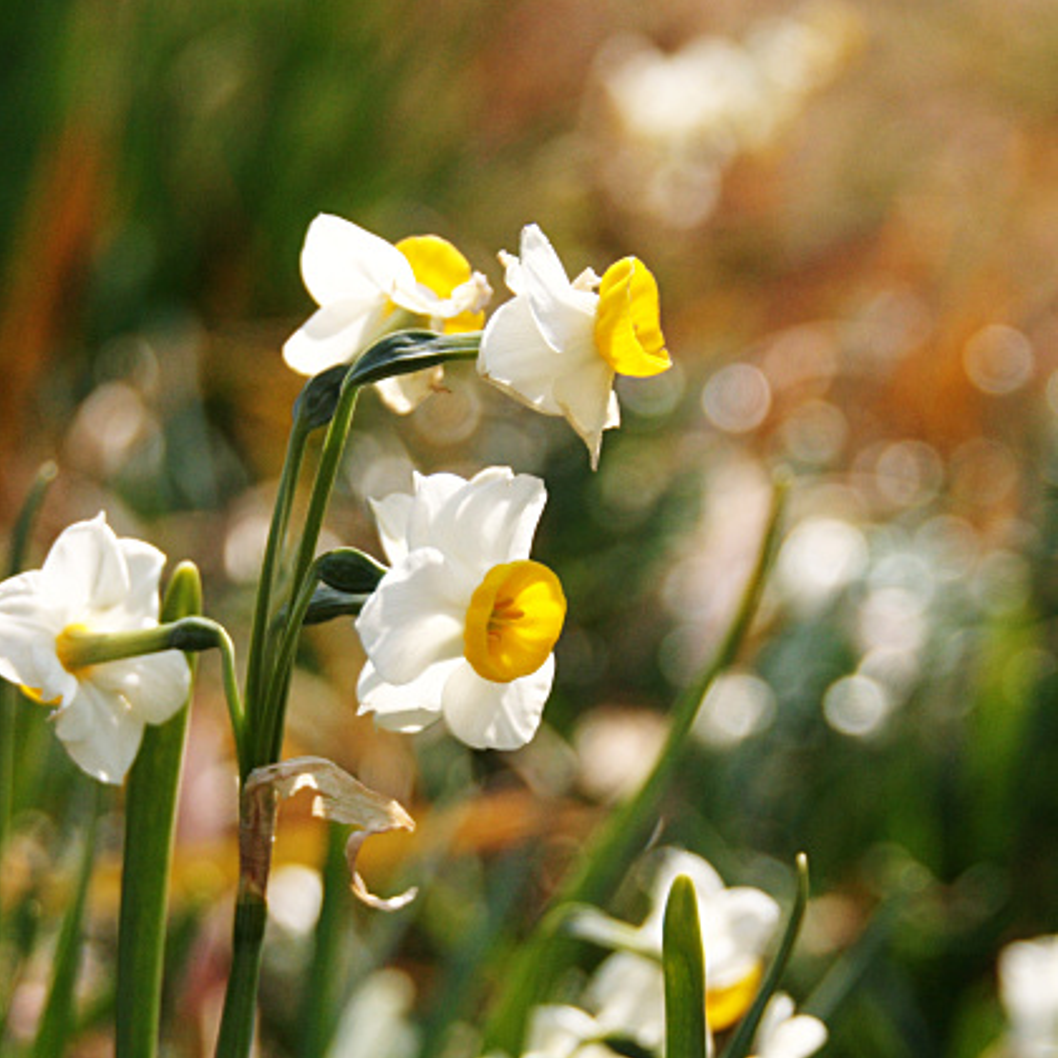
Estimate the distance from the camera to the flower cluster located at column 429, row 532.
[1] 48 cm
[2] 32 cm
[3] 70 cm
[2]
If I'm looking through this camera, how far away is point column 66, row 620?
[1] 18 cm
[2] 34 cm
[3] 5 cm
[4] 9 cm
[2]
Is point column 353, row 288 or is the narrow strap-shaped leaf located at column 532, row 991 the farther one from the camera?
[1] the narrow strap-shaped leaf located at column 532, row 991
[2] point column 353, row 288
[1]
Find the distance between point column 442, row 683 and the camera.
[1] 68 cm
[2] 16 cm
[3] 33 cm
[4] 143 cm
[3]
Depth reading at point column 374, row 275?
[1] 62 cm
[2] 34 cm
[2]
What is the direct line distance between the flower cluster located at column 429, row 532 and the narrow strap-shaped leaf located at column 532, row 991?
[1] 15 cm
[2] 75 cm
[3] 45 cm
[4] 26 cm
[1]
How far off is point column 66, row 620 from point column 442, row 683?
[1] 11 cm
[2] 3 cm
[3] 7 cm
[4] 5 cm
[4]
